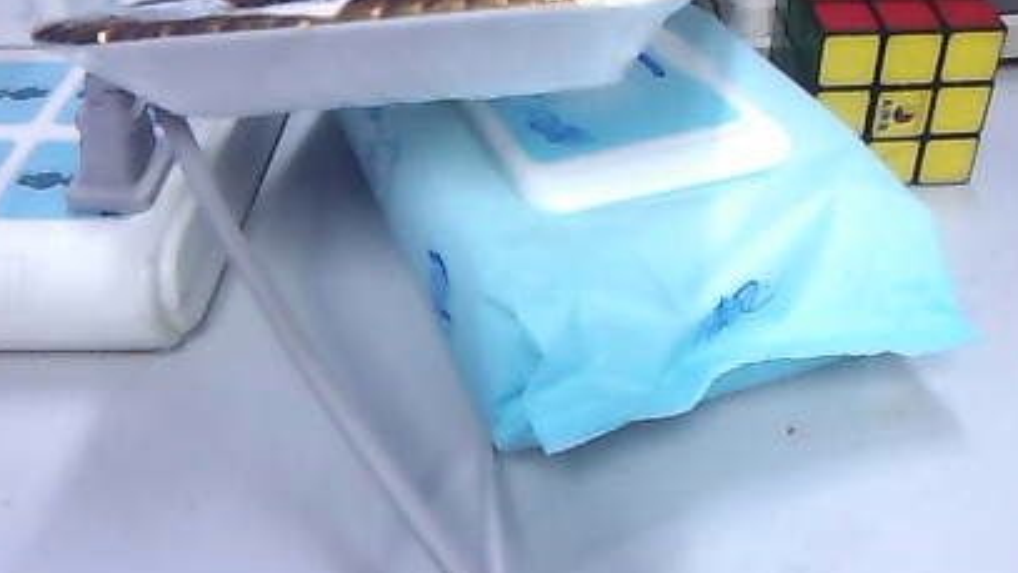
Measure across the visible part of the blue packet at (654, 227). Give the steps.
Actual size ≈ 11.4 cm
Edges: (430, 302), (876, 154)
Size in pixels = √((876 − 430)² + (302 − 154)²) = 470 px
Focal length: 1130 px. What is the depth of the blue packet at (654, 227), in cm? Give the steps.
Depth = focal length × actual size ÷ size in pixels = 1130 × 11.4 ÷ 470 = 27.4 cm
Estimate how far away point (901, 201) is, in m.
0.269
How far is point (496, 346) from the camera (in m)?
0.242
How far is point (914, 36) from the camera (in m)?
0.325
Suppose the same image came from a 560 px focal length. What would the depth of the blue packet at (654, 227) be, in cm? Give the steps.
Depth = focal length × actual size ÷ size in pixels = 560 × 11.4 ÷ 470 = 13.6 cm
